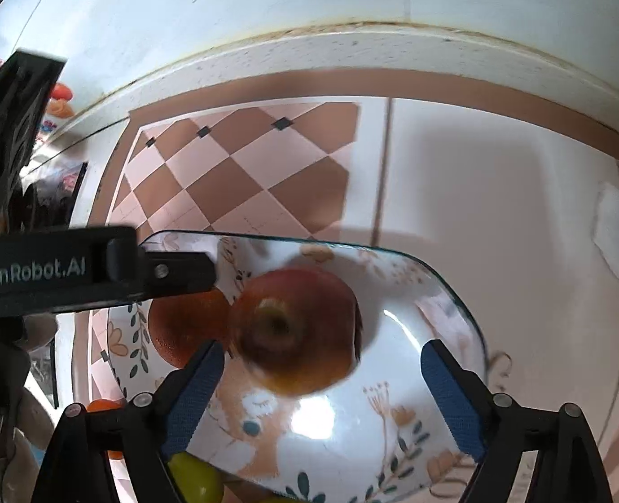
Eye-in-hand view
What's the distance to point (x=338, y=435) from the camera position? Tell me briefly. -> In this image, the depth of point (x=338, y=435) is roughly 0.141 metres.
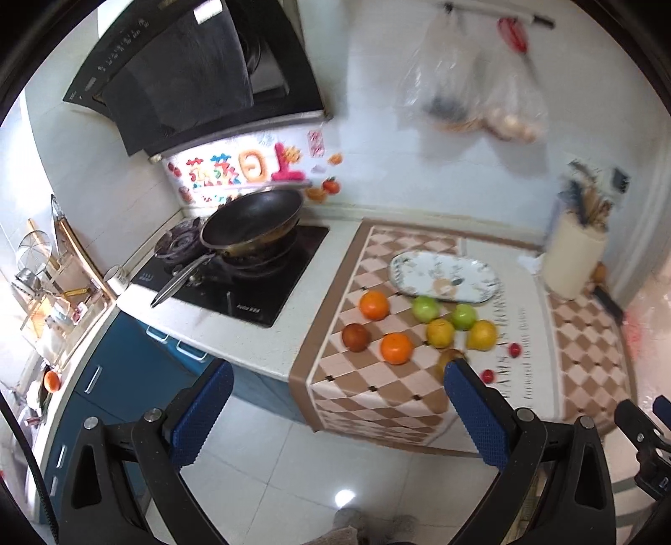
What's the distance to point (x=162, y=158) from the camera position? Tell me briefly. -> In this image, the depth of point (x=162, y=158) is roughly 0.769 metres.
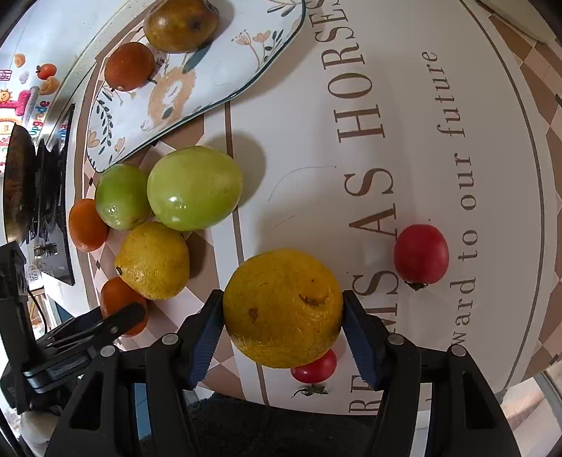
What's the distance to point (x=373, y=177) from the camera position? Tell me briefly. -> In this image, the depth of point (x=373, y=177) is roughly 0.119 metres.
